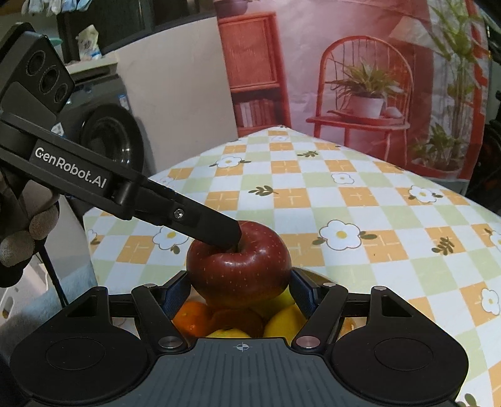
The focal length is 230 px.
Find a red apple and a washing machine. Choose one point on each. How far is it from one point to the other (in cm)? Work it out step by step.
Red apple: at (246, 276), depth: about 12.1 cm
Washing machine: at (96, 119), depth: about 86.8 cm
Gap in the image plane: about 83.2 cm
Depth gap = 86.8 - 12.1 = 74.7 cm
Distance = sqrt(gap in the image plane^2 + depth gap^2) = sqrt(83.2^2 + 74.7^2) = 111.8 cm
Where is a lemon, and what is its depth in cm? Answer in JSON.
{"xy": [287, 322], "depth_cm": 13.8}
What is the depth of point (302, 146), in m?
0.523
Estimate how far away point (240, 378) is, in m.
0.046
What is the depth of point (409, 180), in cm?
36.0
